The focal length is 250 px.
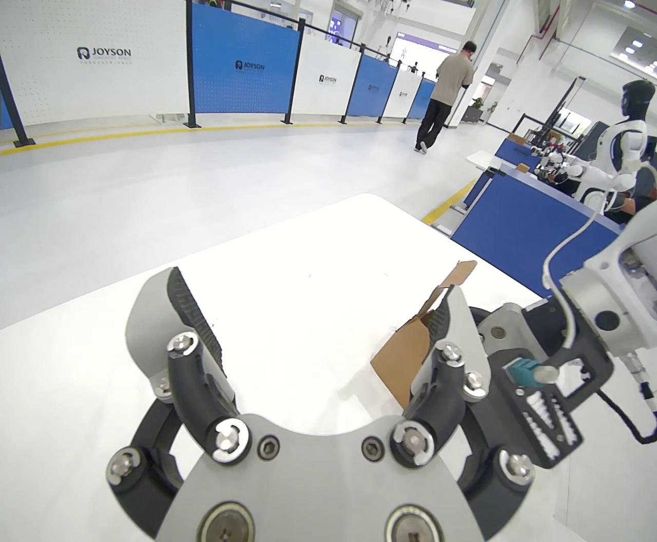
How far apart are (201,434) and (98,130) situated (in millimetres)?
2999

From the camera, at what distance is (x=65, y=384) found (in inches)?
9.03

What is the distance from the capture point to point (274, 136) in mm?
2933

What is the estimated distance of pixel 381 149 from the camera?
145.09 inches

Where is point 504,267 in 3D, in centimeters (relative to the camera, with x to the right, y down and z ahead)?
(79.5, -4.2, 103.0)

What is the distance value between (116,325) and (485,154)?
2781 millimetres

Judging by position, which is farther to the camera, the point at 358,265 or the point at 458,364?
the point at 358,265

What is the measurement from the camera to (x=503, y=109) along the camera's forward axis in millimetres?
5379

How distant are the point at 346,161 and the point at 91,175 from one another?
2.408m

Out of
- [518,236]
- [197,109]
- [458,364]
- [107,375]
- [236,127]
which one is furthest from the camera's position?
[236,127]

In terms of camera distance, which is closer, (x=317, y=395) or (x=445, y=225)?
(x=317, y=395)

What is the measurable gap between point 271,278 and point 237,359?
14.5cm

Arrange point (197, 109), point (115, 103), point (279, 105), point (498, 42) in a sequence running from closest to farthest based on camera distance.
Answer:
point (115, 103) < point (197, 109) < point (279, 105) < point (498, 42)

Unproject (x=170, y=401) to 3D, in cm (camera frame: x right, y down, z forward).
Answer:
(-5.1, 4.3, 8.2)

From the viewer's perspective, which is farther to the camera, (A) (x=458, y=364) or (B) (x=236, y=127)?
(B) (x=236, y=127)

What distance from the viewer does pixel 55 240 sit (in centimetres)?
111.8

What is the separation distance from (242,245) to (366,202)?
39.8 cm

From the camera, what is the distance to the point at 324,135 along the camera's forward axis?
11.375 feet

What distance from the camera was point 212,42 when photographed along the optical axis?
222.2cm

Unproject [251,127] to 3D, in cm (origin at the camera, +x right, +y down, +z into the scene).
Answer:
(-84.0, -184.6, 298.1)

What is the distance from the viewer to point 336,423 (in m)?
0.274

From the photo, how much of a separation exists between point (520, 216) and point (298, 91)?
3.359 metres

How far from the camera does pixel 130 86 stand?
6.481 feet
